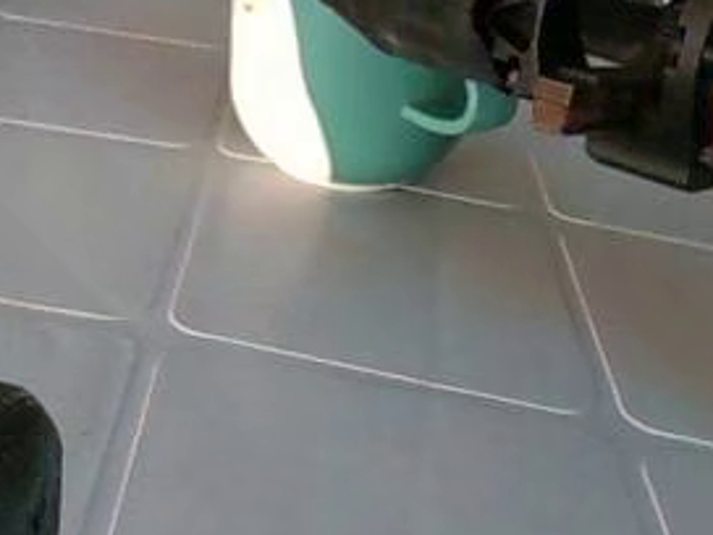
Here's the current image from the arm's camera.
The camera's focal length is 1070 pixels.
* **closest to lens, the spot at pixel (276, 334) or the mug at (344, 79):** spot at pixel (276, 334)
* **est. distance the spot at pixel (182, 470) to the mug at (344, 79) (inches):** 5.4
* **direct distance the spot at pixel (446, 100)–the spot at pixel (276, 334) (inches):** 3.6
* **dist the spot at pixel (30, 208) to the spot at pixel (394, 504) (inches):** 5.8
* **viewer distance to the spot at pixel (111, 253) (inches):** 11.0
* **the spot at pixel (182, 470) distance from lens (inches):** 8.2
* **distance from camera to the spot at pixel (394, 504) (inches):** 8.1
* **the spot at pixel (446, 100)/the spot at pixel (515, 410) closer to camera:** spot at pixel (515, 410)
